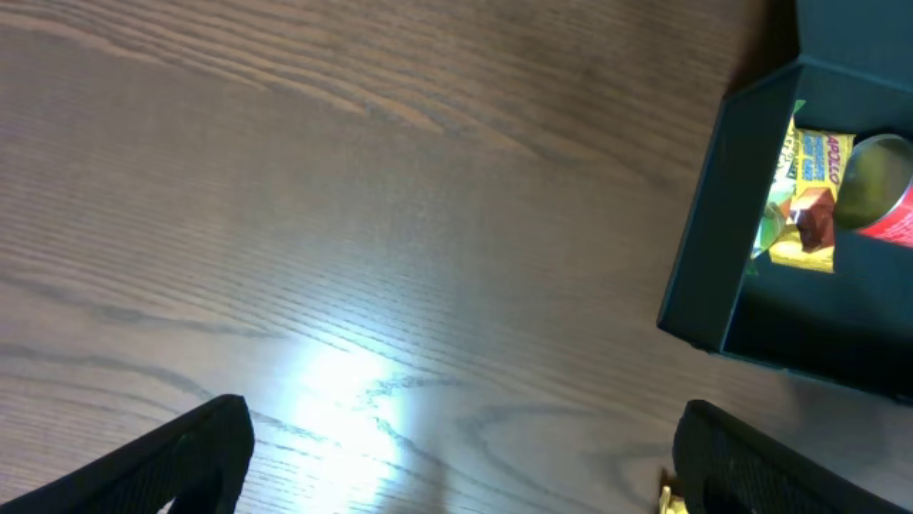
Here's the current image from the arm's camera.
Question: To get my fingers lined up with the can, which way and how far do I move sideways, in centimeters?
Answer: Looks like 27 cm to the right.

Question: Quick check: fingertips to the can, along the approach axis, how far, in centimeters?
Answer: The can: 22 cm.

